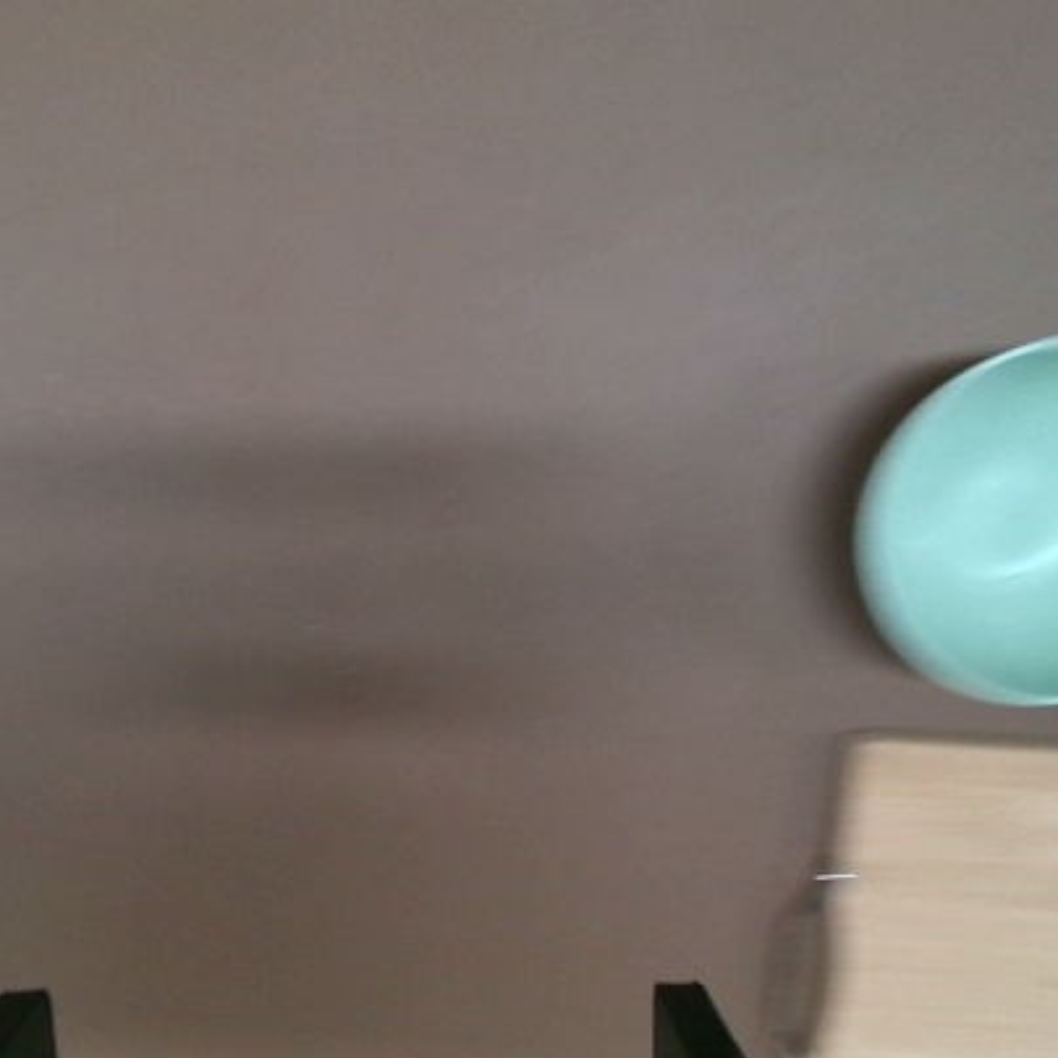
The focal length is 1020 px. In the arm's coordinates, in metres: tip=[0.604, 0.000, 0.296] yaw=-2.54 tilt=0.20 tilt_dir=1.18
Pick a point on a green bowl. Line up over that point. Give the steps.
Green bowl: pixel (1056, 522)
Where the gripper would land: (505, 617)
Offset right in the picture ~ 0.220 m
Offset up in the picture ~ 0.044 m
Picture right, in the arm's axes = (cos(yaw), sin(yaw)) = (cos(-2.54), sin(-2.54)) = (-0.824, -0.566)
Picture up, in the arm's axes = (-sin(yaw), cos(yaw)) = (0.566, -0.824)
Move = offset right * picture right + offset up * picture up = 0.220 * (-0.824, -0.566) + 0.044 * (0.566, -0.824) = (-0.156, -0.161) m
Target = tip + move = (0.604, 0.000) + (-0.156, -0.161) = (0.448, -0.161) m
Distance to move = sqrt((-0.156)**2 + (-0.161)**2) = 0.224 m
Lined up to begin with (within 0.02 m)? 0.224 >= 0.02, so no
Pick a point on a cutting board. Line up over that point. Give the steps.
Cutting board: pixel (1043, 993)
Where the gripper would land: (505, 617)
Offset right in the picture ~ 0.240 m
Offset up in the picture ~ -0.165 m
Picture right, in the arm's axes = (cos(yaw), sin(yaw)) = (cos(-2.54), sin(-2.54)) = (-0.824, -0.566)
Picture up, in the arm's axes = (-sin(yaw), cos(yaw)) = (0.566, -0.824)
Move = offset right * picture right + offset up * picture up = 0.240 * (-0.824, -0.566) + (-0.165) * (0.566, -0.824) = (-0.291, 0.000) m
Target = tip + move = (0.604, 0.000) + (-0.291, 0.000) = (0.313, 0.000) m
Distance to move = sqrt((-0.291)**2 + 0.000**2) = 0.291 m
Lined up to begin with (within 0.02 m)? 0.291 >= 0.02, so no
